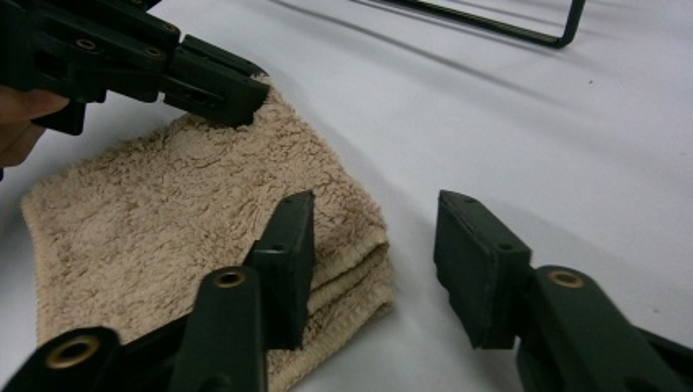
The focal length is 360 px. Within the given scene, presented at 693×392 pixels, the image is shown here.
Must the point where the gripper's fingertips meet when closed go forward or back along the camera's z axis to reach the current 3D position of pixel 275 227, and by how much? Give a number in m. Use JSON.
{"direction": "back", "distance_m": 0.032}

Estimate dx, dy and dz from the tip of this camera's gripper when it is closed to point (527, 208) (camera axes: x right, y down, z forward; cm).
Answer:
(5.1, -0.2, 0.5)

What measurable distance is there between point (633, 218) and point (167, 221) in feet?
0.513

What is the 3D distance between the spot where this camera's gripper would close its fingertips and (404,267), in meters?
0.019

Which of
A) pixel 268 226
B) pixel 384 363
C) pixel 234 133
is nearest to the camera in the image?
pixel 268 226

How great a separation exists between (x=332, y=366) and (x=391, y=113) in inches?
4.08

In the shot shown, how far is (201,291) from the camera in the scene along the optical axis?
64 millimetres

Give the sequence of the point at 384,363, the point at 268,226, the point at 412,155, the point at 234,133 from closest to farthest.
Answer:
the point at 268,226, the point at 384,363, the point at 412,155, the point at 234,133

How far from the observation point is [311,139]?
143 millimetres

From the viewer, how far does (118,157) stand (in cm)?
17.0

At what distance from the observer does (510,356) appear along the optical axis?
9.7cm

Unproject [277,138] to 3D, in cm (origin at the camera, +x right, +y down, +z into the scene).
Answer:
(-2.9, -2.4, 14.9)

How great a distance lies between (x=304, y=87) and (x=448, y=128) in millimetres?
79

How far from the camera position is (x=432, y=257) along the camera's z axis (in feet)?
0.388

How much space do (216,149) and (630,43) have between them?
175mm

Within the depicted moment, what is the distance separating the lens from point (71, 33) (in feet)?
0.392

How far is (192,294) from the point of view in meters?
0.103

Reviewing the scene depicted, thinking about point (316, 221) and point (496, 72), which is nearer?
point (316, 221)

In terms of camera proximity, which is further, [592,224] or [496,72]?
[496,72]

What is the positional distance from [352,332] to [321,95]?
0.114 metres

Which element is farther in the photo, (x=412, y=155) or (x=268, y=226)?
(x=412, y=155)

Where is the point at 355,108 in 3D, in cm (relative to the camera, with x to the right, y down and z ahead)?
(0.4, -4.0, 16.4)

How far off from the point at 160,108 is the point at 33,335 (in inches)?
5.08

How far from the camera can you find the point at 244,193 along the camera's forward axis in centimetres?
13.0

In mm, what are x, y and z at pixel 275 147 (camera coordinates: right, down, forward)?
(-29, -20, 145)

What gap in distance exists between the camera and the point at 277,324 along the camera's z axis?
7.3 cm

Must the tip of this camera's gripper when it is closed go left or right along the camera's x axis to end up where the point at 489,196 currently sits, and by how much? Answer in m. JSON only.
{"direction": "right", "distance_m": 0.041}
